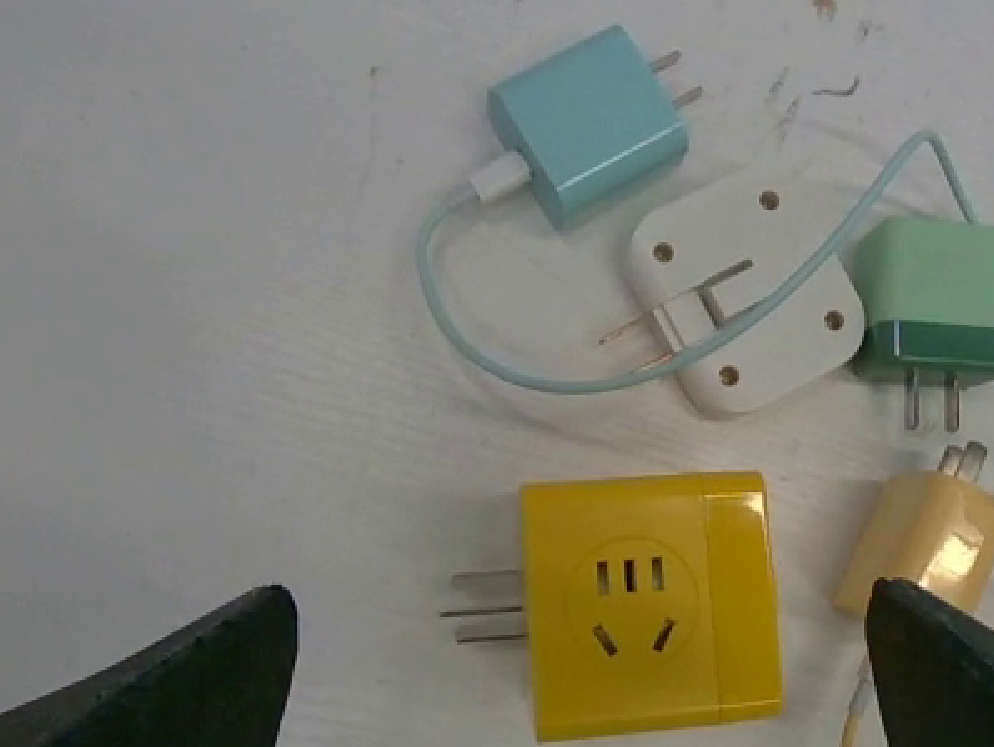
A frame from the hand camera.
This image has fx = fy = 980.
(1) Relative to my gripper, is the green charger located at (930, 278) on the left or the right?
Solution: right
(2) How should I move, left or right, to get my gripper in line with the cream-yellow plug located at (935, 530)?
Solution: right
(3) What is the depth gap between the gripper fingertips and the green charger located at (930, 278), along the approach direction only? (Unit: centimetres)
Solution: 13.7
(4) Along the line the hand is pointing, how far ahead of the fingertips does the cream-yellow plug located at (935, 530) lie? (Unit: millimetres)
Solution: 70
